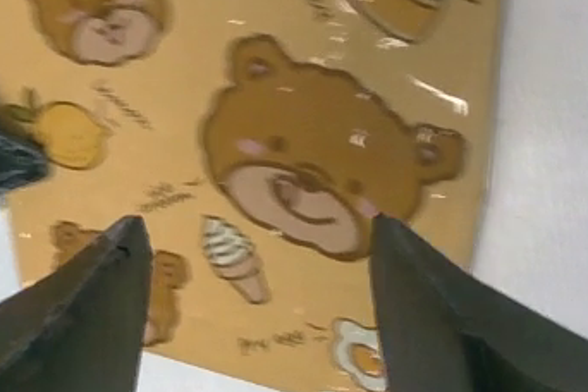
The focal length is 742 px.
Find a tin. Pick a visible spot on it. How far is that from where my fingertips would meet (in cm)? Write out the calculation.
Where the fingertips would meet: pixel (254, 220), depth: about 14.9 cm
Tin: pixel (243, 104), depth: about 25.5 cm
Forward = object depth - fingertip depth = 25.5 - 14.9 = 10.6 cm
Right of the fingertips: about -0.5 cm
Down from the fingertips: about -2.7 cm
Distance = sqrt(forward^2 + right^2 + down^2) = sqrt(10.6^2 + (-0.5)^2 + (-2.7)^2) = 10.9 cm
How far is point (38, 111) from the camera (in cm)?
28.7
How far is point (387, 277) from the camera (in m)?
0.12
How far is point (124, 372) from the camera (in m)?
0.12
